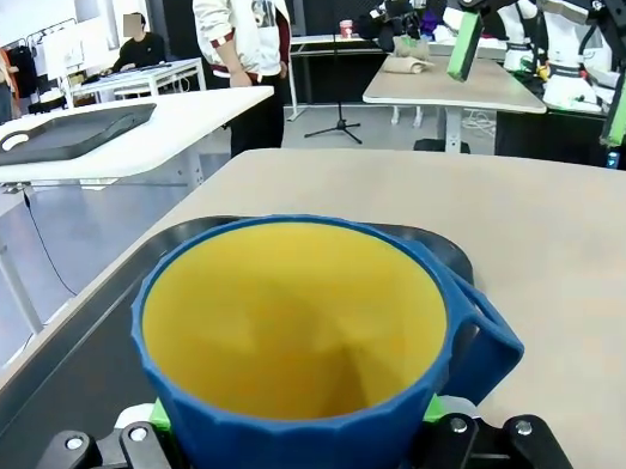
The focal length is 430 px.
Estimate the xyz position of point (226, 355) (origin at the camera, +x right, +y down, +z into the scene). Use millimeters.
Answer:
(-28, 39, 135)

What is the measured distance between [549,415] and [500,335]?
0.121m

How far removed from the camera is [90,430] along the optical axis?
7.86 inches

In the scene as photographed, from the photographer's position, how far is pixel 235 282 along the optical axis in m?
0.132

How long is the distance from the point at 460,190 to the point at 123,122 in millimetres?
675

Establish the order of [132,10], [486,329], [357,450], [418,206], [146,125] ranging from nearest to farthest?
[357,450] < [486,329] < [418,206] < [146,125] < [132,10]

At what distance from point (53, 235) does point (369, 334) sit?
275.6 centimetres

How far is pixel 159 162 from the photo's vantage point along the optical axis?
2.100ft

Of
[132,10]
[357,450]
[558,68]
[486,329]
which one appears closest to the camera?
[357,450]

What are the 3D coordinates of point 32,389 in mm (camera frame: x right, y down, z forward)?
(-178, 98, 223)

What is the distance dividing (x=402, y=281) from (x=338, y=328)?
0.104ft

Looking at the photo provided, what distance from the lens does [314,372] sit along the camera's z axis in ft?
0.485

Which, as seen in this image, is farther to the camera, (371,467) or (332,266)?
(332,266)

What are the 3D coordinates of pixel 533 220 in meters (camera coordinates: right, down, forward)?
(0.205, -0.014, 0.369)

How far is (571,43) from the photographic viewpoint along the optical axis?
1.203m

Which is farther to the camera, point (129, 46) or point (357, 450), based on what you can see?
point (129, 46)

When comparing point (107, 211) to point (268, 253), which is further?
point (107, 211)

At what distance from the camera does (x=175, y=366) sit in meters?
0.110

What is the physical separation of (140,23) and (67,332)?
4264 mm

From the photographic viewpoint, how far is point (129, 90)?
3.315m

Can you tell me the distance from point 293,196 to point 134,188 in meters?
2.771

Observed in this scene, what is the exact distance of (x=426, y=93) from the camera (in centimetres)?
138.1

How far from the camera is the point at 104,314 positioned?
29.2cm
